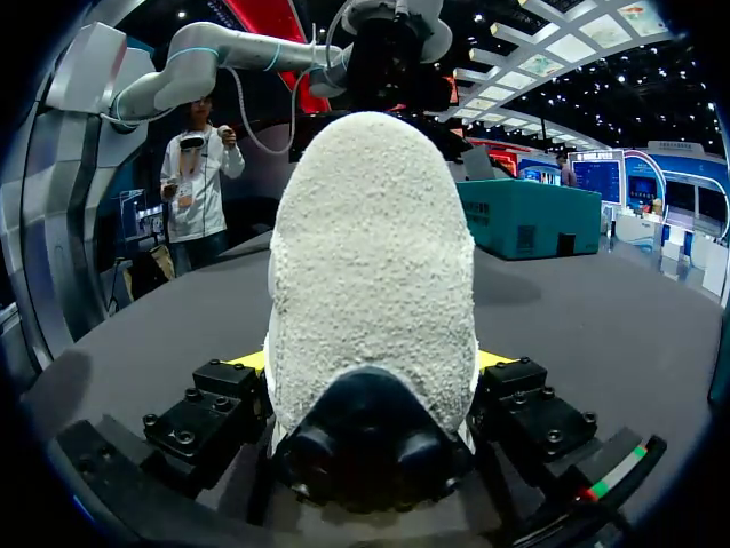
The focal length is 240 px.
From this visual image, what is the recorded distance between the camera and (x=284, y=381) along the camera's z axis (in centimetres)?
6.4

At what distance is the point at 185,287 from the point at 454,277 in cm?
39.8

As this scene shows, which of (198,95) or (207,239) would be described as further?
(207,239)

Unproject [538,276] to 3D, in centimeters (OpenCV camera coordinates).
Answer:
(24.9, 0.6, 28.5)

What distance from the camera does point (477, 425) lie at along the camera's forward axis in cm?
7.0

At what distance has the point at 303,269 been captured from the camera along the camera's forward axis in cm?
6.5

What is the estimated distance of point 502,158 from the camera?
5421 mm

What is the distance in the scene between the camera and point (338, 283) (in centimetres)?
6.2

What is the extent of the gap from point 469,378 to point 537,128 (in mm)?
8382

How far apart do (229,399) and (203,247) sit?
1478 millimetres

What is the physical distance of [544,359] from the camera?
0.430ft

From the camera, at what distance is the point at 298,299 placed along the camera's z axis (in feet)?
0.21

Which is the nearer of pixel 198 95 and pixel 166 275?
pixel 198 95

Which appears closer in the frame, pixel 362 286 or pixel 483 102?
pixel 362 286

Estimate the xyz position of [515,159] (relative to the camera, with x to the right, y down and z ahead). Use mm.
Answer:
(4274, -3205, 5359)

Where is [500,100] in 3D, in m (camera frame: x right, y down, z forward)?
(3.795, -4.829, 4.690)

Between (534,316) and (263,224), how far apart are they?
2725 millimetres

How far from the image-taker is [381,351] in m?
0.06

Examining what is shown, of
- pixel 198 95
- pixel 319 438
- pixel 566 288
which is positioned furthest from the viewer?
pixel 198 95

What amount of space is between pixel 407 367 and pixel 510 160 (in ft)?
24.51

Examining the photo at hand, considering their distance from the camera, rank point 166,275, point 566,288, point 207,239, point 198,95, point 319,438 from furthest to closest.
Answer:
1. point 166,275
2. point 207,239
3. point 198,95
4. point 566,288
5. point 319,438

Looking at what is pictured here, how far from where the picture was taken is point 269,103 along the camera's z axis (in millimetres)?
3201

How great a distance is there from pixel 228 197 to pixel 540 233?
9.458 ft
